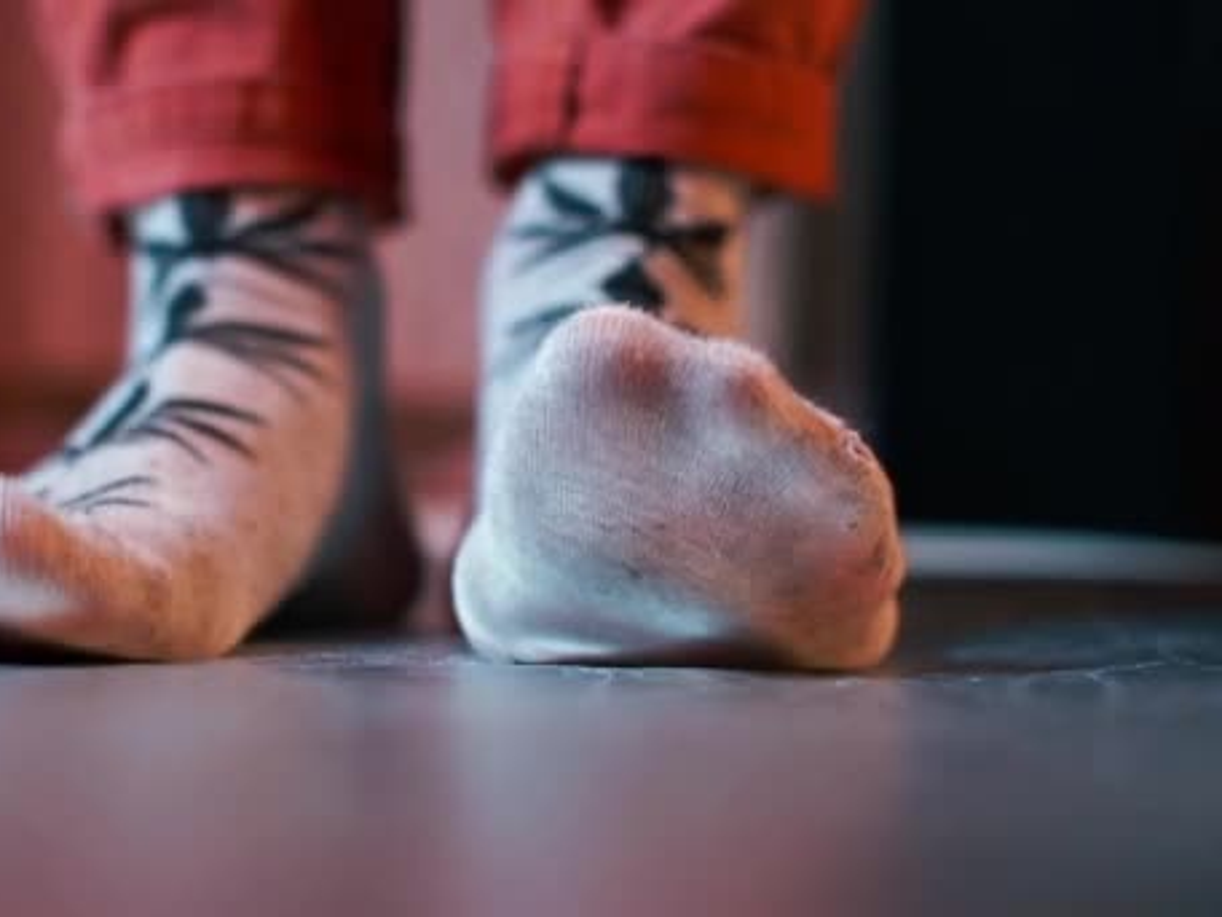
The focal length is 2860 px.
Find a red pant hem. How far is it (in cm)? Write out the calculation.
Location: (231, 143)
Opposite edges: (62, 143), (395, 146)
Span in the image = sqrt((395 - 62)^2 + (146 - 143)^2) = 333 px
True span ≈ 10.5 cm
Distance from the camera = focal length * true span / span in the image = 2860 * 10.5 / 333 = 90.2 cm
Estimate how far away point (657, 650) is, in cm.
77.4
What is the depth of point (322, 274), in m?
0.92
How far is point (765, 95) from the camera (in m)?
0.87
